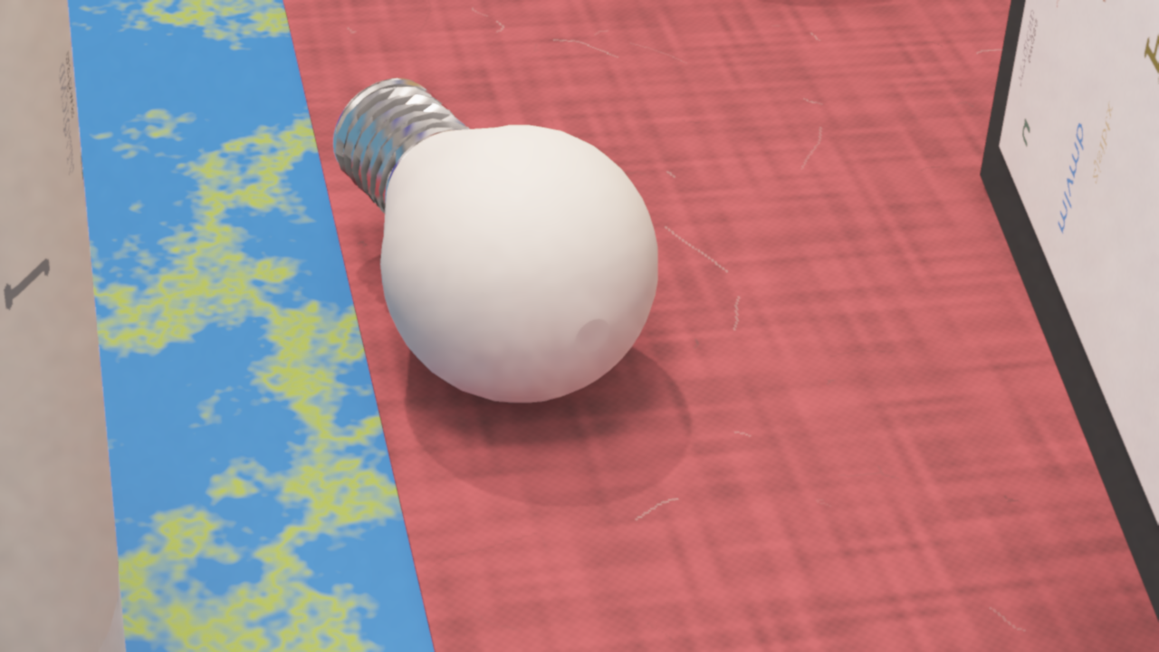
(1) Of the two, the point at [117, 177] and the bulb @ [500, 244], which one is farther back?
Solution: the point at [117, 177]
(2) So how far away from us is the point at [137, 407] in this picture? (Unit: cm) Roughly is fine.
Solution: roughly 46 cm
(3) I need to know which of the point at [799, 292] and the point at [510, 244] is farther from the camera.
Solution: the point at [799, 292]
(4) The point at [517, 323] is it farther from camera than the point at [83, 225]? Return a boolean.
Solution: true
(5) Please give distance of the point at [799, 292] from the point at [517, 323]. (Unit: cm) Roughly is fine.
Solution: roughly 9 cm
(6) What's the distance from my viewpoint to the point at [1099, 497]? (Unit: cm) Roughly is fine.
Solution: roughly 45 cm
